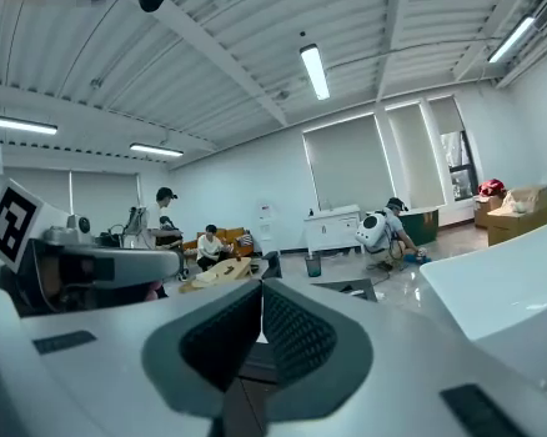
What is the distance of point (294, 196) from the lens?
13.290ft

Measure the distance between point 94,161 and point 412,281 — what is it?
20.189 feet

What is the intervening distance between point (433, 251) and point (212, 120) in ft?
14.59

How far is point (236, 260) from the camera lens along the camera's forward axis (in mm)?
2675

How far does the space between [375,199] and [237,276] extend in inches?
120.36

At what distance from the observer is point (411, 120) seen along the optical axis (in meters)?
3.07

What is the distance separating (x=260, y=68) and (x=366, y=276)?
3132mm

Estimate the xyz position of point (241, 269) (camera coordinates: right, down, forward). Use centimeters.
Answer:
(-39.0, 63.6, 231.9)

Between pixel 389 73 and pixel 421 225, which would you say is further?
pixel 421 225

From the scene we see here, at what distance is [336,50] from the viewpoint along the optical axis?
70.95 inches

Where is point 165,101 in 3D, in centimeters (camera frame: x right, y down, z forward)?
(-163.7, -171.2, 220.9)

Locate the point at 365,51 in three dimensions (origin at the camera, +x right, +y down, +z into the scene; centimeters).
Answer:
(133.8, -225.8, 184.2)

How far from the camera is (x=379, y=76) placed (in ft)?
7.76

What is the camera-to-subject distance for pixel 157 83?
1768mm

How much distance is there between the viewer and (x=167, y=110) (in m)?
2.45

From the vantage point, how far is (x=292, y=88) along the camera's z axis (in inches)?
102.09

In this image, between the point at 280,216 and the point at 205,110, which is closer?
the point at 205,110

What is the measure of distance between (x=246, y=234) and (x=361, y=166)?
293.1cm

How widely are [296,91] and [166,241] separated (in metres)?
3.68

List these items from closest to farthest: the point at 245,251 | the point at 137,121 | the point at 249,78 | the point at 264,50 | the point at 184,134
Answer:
the point at 264,50 → the point at 249,78 → the point at 137,121 → the point at 184,134 → the point at 245,251

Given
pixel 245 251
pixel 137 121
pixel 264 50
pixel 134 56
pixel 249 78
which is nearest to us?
pixel 134 56

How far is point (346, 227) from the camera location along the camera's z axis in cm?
327.8

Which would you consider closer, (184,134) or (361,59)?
(361,59)
